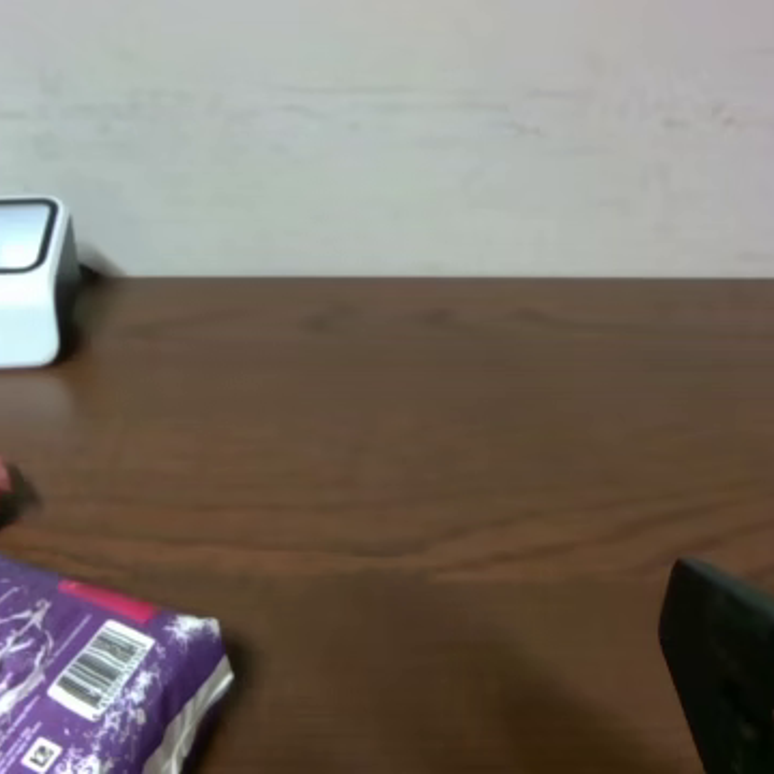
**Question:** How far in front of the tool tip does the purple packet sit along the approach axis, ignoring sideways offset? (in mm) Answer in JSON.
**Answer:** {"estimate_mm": 78}

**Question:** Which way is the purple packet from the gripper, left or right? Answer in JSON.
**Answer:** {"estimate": "left"}

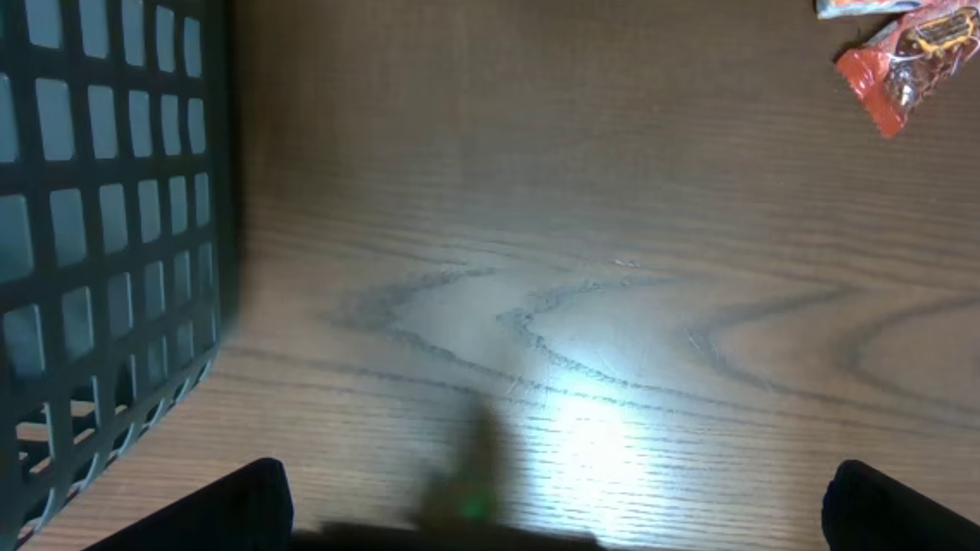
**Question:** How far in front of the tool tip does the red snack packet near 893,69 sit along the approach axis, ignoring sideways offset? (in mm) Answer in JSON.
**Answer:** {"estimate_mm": 250}

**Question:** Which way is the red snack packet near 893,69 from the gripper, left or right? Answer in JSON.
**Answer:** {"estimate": "right"}

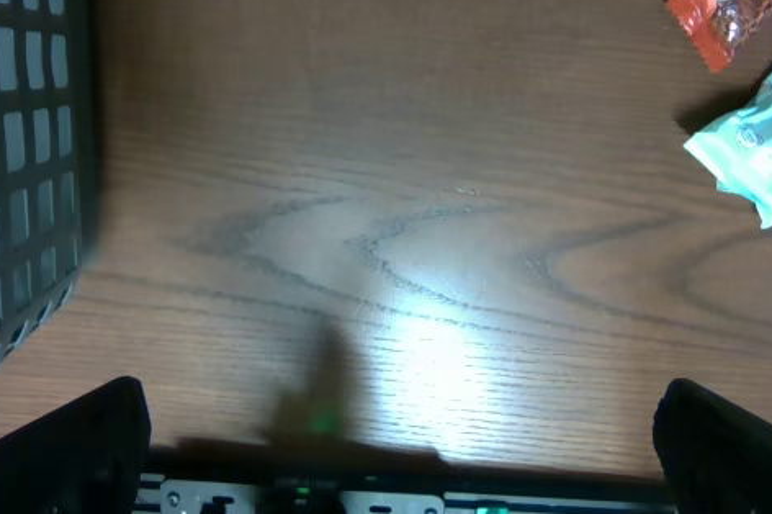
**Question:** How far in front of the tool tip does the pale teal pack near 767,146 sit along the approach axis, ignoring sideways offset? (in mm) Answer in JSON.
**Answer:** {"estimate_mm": 210}

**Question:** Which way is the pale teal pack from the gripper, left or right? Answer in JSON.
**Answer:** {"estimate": "right"}

